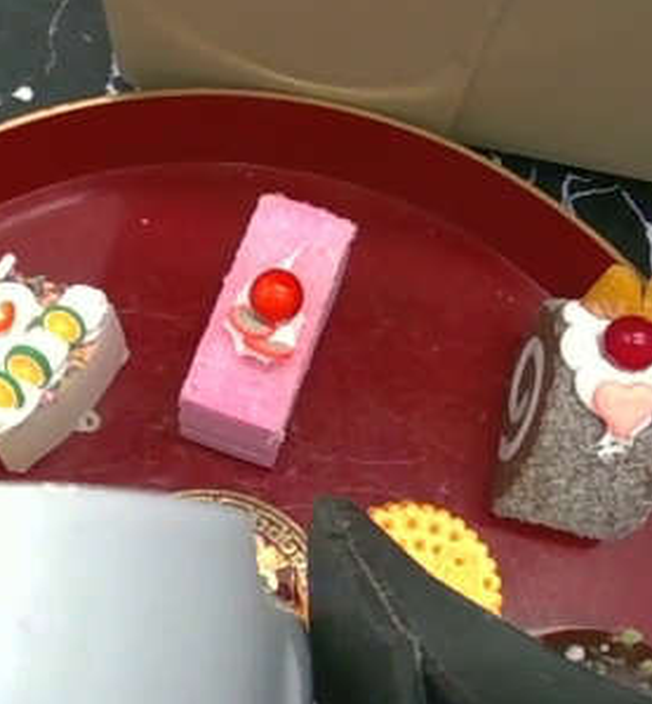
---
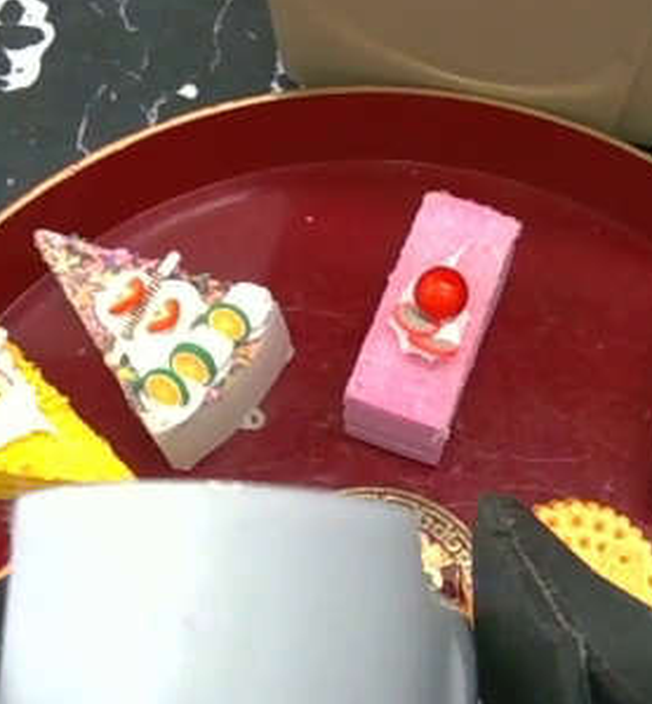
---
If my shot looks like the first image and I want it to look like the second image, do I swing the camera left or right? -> left
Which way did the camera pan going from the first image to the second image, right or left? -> left
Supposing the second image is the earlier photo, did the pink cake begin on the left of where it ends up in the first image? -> no
